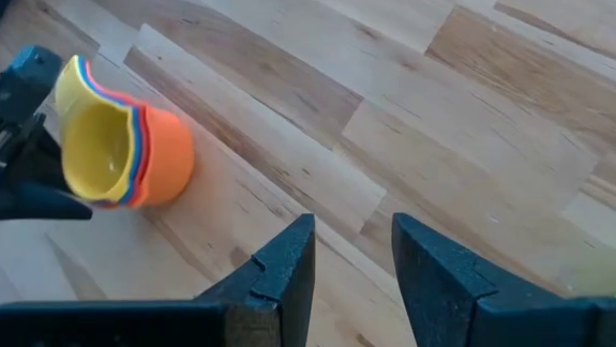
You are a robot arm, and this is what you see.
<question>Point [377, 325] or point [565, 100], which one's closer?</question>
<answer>Point [565, 100]</answer>
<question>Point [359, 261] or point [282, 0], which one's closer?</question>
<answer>Point [359, 261]</answer>
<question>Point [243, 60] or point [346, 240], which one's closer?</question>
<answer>Point [346, 240]</answer>
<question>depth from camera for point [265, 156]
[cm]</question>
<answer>26.8 cm</answer>
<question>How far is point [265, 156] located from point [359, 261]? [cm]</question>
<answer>10.5 cm</answer>
